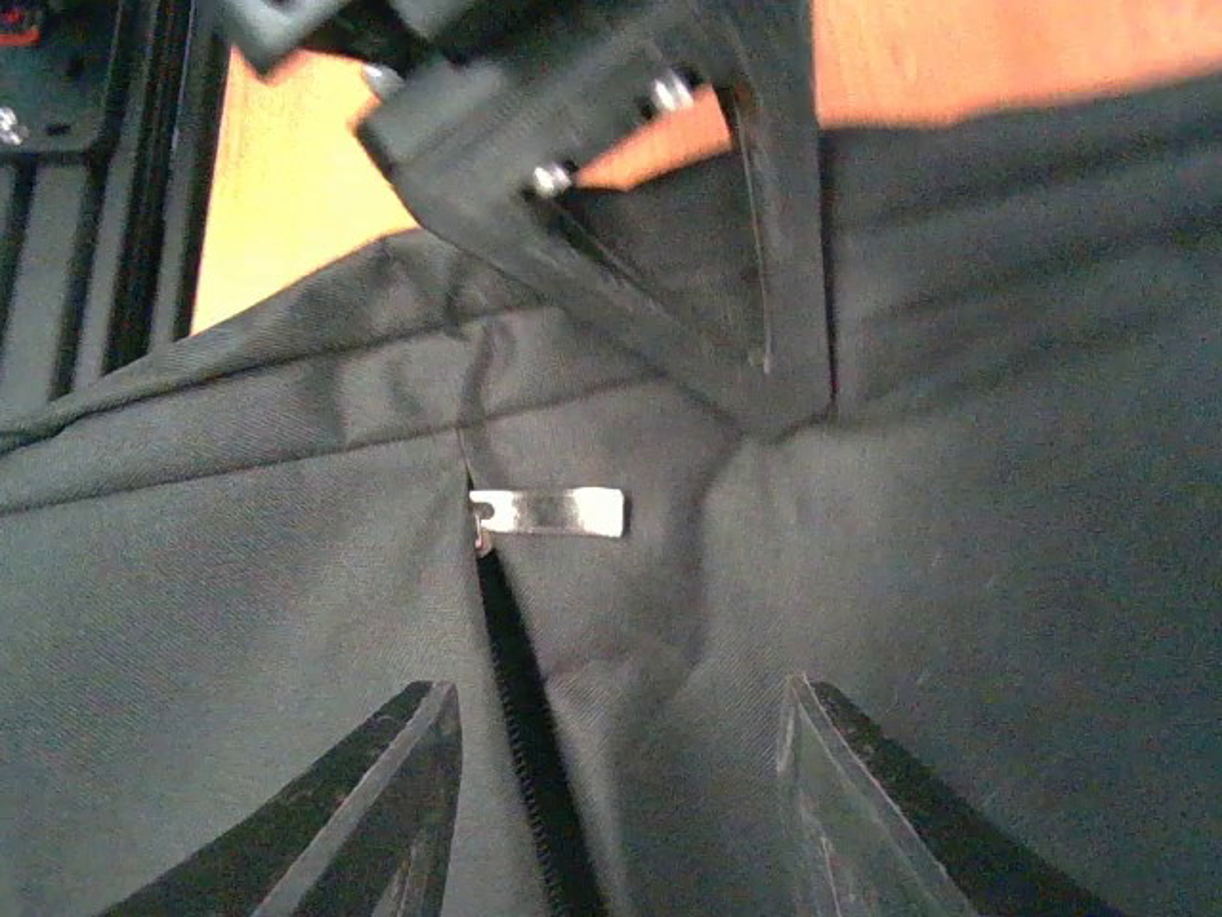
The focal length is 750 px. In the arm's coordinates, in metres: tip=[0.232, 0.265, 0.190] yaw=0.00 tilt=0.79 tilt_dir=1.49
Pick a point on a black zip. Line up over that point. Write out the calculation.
Black zip: pixel (562, 851)
Spot straight below the gripper: (598, 721)
Error right in the picture ≈ -0.006 m
Error up in the picture ≈ -0.024 m
Picture right, in the arm's axes = (cos(yaw), sin(yaw)) = (cos(0.00), sin(0.00)) = (1.000, 0.000)
Picture up, in the arm's axes = (-sin(yaw), cos(yaw)) = (0.000, 1.000)
Move = error right * picture right + error up * picture up = -0.006 * (1.000, 0.000) + (-0.024) * (0.000, 1.000) = (-0.006, -0.024) m
Target = tip + move = (0.232, 0.265) + (-0.006, -0.024) = (0.226, 0.241) m
Length of the move = sqrt((-0.006)^2 + (-0.024)^2) = 0.025 m
Lined up already (within 0.02 m)? 0.025 >= 0.02, so no
